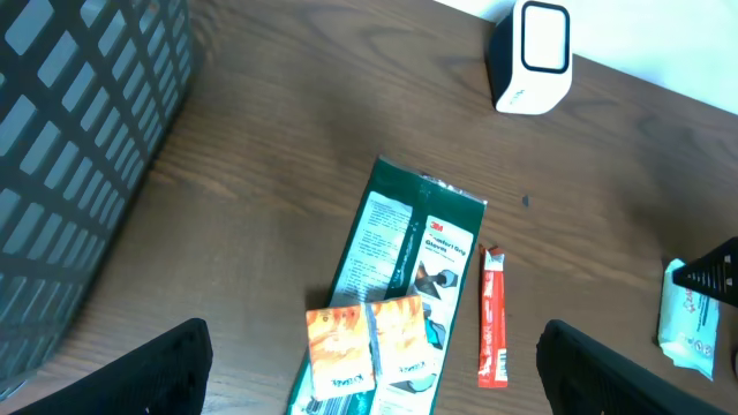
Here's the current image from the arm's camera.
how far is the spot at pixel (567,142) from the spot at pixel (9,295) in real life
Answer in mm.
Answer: Around 589 millimetres
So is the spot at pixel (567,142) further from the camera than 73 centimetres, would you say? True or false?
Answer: False
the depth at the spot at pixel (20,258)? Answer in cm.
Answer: Around 20.5 centimetres
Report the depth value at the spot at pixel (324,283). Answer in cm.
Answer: Around 38.2 centimetres
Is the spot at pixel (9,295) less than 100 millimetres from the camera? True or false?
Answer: False
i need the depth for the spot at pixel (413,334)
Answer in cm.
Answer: Around 34.7 centimetres
